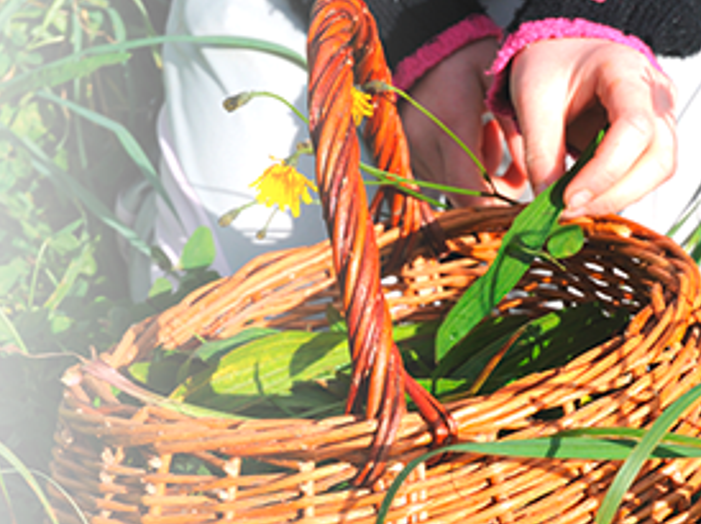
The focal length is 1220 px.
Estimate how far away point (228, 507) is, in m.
0.500
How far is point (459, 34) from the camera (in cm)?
79.1
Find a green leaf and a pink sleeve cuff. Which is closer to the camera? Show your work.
Green leaf: pixel (264, 369), depth: about 61.9 cm
Pink sleeve cuff: pixel (548, 34), depth: about 70.7 cm
Depths: 61.9 < 70.7
Closer: green leaf
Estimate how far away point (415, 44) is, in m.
0.800
